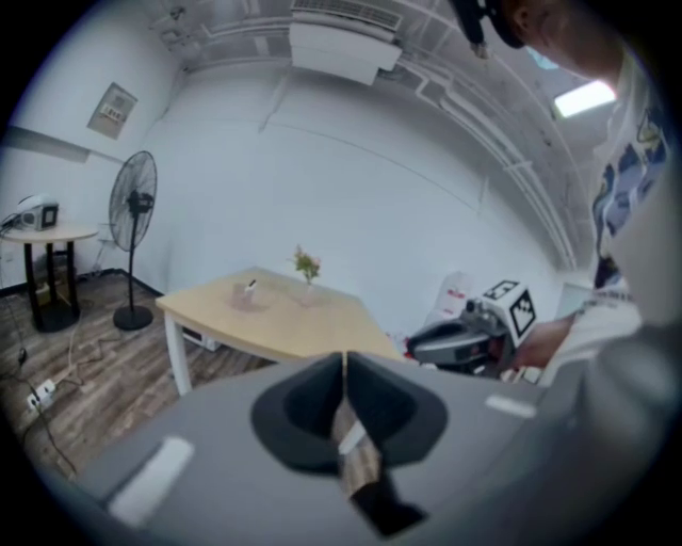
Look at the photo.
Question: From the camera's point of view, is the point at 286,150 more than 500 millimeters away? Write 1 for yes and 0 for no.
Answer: 1

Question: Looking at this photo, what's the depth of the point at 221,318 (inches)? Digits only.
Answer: 18.9

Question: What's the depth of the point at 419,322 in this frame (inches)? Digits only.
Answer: 65.1

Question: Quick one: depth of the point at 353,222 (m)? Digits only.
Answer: 1.430

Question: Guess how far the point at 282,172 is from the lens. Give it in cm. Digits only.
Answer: 129.2

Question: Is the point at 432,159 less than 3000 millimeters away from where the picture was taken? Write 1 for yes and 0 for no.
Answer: 1

